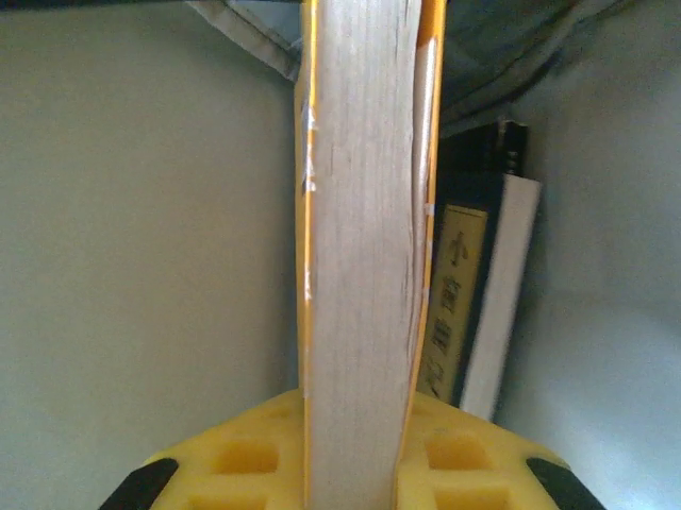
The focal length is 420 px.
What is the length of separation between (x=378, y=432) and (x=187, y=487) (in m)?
0.028

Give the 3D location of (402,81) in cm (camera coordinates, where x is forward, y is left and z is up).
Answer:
(5.5, -0.8, 2.3)

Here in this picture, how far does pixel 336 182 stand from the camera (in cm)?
5.4

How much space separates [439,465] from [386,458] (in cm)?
1.6

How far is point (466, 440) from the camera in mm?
70

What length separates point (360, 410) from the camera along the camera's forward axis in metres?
0.059

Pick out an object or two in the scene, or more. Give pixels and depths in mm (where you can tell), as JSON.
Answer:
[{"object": "black book", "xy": [484, 287]}, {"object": "yellow book", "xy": [363, 214], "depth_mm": 55}]

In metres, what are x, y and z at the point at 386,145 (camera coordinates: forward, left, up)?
(0.055, -0.006, 0.015)

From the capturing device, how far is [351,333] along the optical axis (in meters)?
0.057

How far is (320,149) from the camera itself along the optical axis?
5.3 cm

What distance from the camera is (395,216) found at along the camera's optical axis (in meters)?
0.056

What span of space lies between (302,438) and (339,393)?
1.9 cm

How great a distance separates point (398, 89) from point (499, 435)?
0.057 meters

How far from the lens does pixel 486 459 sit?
68mm

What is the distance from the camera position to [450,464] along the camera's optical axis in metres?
0.071
